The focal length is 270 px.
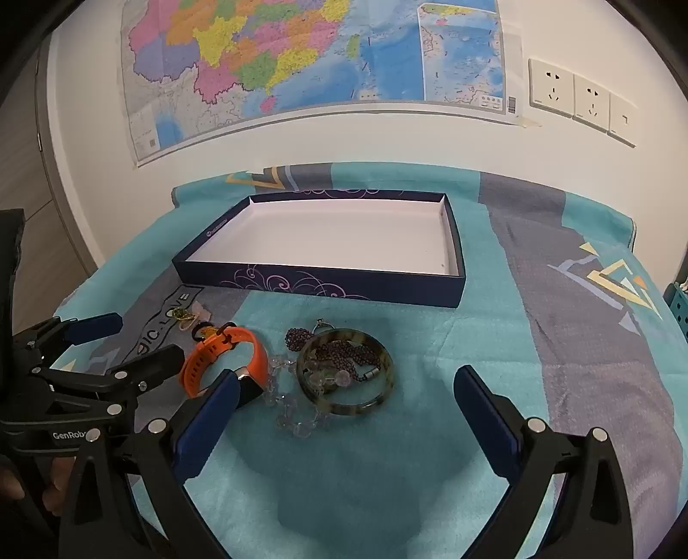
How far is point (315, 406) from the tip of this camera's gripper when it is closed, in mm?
43

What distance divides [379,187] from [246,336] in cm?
34.5

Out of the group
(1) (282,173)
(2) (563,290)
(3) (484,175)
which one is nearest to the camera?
(2) (563,290)

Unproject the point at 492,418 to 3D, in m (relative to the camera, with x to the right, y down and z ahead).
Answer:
(0.051, 0.042, 0.074)

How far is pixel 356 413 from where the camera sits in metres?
0.141

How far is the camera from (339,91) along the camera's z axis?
0.341 metres

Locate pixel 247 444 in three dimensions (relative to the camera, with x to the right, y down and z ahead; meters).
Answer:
(-0.059, 0.089, 0.135)

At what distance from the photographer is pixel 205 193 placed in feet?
1.682

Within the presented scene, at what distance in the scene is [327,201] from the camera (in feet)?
1.177

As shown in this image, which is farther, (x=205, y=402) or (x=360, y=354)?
(x=360, y=354)

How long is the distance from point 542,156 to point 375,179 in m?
0.304

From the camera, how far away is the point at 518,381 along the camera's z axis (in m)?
0.145

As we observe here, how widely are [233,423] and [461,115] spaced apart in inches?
18.98

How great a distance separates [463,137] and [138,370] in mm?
483

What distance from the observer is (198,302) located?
0.240 m

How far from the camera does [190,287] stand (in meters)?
0.261

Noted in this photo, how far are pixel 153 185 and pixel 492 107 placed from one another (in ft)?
2.766

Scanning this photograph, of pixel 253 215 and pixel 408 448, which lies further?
pixel 253 215

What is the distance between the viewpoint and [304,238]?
0.309 metres

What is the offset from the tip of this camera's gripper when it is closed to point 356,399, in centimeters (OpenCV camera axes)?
(0.6, 2.7, 2.6)

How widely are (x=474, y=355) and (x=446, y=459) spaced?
77 millimetres

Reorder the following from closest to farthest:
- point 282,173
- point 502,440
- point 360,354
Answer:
point 502,440
point 360,354
point 282,173

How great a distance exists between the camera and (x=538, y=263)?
0.766 ft

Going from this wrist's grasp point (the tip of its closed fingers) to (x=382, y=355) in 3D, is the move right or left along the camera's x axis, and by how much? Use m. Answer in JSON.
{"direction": "right", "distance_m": 0.024}

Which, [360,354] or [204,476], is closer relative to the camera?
[204,476]

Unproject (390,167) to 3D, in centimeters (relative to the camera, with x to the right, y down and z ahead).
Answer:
(7.5, -21.8, 40.0)

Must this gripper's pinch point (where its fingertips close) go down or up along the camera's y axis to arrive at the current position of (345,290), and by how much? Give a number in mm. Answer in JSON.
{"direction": "up", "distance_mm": 42}
